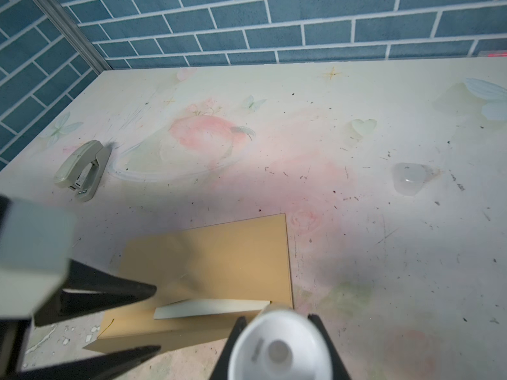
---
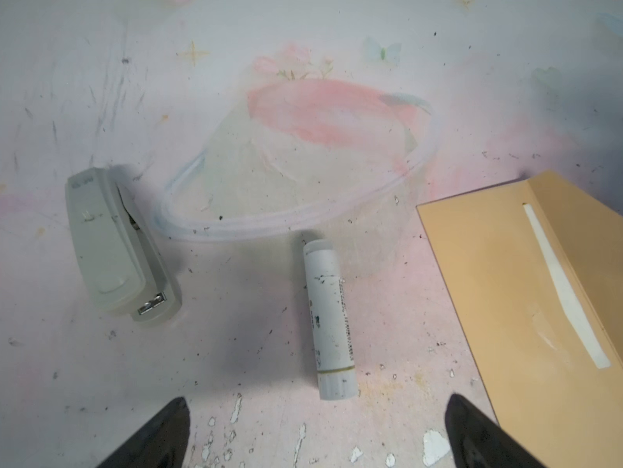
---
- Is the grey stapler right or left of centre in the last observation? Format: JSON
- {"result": "left"}
